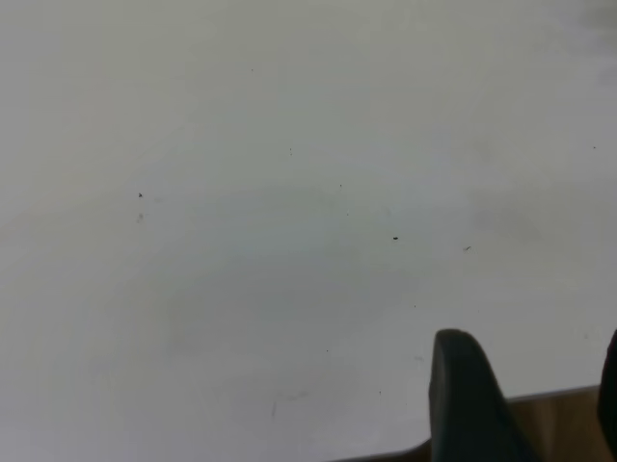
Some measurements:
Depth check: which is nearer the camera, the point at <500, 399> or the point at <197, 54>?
The point at <500, 399>.
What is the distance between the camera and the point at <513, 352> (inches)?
17 inches.
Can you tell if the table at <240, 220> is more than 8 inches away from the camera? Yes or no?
Yes.
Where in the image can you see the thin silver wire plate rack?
Not in this picture.
